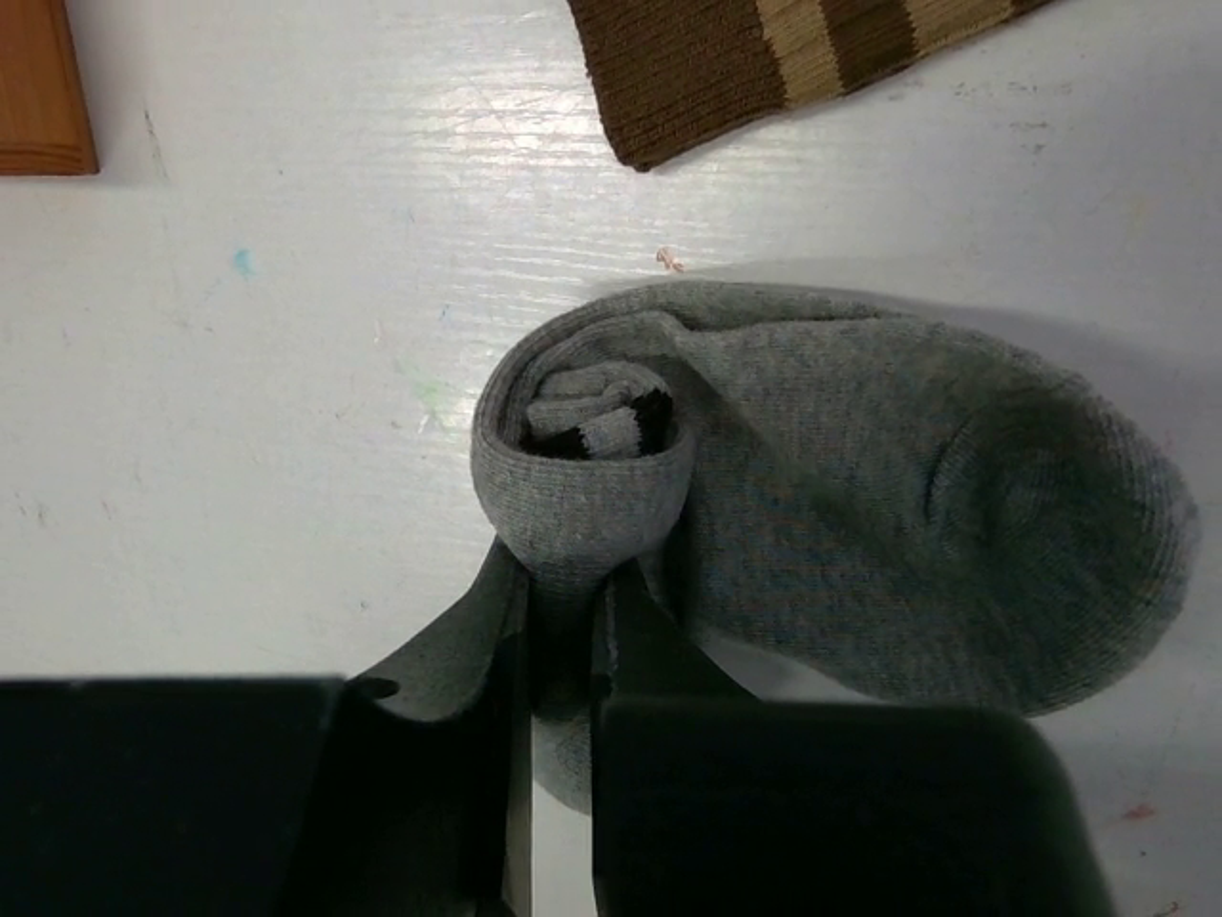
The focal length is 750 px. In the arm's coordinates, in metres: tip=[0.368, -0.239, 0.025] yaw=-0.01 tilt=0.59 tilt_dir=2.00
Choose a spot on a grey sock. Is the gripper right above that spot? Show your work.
Grey sock: at (898, 518)
Spot straight below the gripper: (608, 511)
Offset right in the picture: about 0.059 m
Offset up in the picture: about 0.015 m
Picture right, in the arm's axes = (cos(yaw), sin(yaw)) = (cos(-0.01), sin(-0.01)) = (1.000, -0.010)
Picture up, in the arm's axes = (-sin(yaw), cos(yaw)) = (0.010, 1.000)
Move = offset right * picture right + offset up * picture up = 0.059 * (1.000, -0.010) + 0.015 * (0.010, 1.000) = (0.059, 0.014) m
Target = tip + move = (0.368, -0.239) + (0.059, 0.014) = (0.427, -0.225) m
Length of the move = sqrt(0.059^2 + 0.014^2) = 0.061 m
Lined up (within 0.02 m)? 0.061 >= 0.02, so no
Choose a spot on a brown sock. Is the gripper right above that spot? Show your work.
Brown sock: at (764, 58)
Spot straight below the gripper: (608, 511)
Offset right in the picture: about 0.029 m
Offset up in the picture: about 0.088 m
Picture right, in the arm's axes = (cos(yaw), sin(yaw)) = (cos(-0.01), sin(-0.01)) = (1.000, -0.010)
Picture up, in the arm's axes = (-sin(yaw), cos(yaw)) = (0.010, 1.000)
Move = offset right * picture right + offset up * picture up = 0.029 * (1.000, -0.010) + 0.088 * (0.010, 1.000) = (0.030, 0.088) m
Target = tip + move = (0.368, -0.239) + (0.030, 0.088) = (0.398, -0.151) m
Length of the move = sqrt(0.030^2 + 0.088^2) = 0.093 m
Lined up (within 0.02 m)? 0.093 >= 0.02, so no
